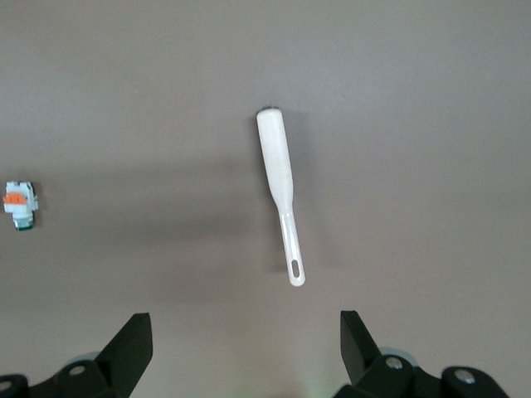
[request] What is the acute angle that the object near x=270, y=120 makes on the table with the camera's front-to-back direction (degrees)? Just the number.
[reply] 14
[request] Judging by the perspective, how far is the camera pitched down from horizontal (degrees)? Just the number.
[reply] 76
